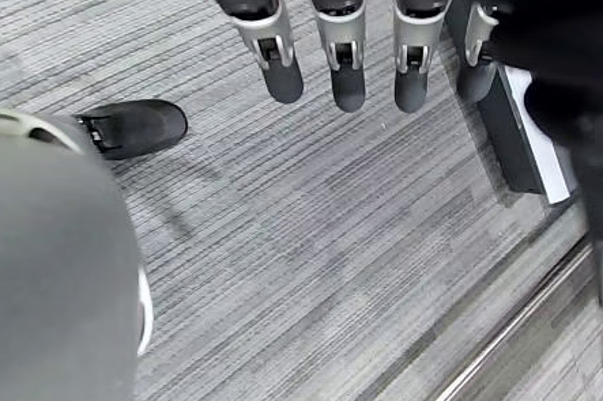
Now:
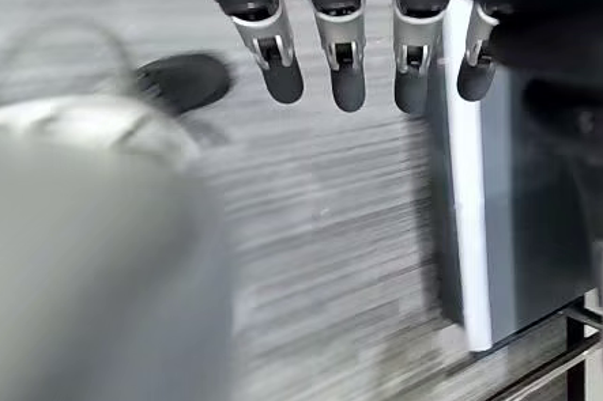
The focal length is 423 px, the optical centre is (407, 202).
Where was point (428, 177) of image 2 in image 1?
hidden
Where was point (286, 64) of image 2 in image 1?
on the gripper
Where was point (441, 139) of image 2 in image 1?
hidden
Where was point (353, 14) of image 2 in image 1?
on the gripper
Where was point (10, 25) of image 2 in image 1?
[90, 21]
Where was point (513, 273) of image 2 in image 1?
out of view
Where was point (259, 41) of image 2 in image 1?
on the gripper
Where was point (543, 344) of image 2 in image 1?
out of view
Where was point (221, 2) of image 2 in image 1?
on the gripper
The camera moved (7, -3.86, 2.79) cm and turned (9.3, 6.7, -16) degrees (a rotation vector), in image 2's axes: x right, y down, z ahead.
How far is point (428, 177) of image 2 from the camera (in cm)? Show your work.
Same point in image 1: hidden, so can't triangulate
Depth by eye ≈ 78.3 cm
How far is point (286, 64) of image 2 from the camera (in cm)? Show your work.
Same point in image 1: it moves with the camera, so can't triangulate
Depth by eye ≈ 15.2 cm
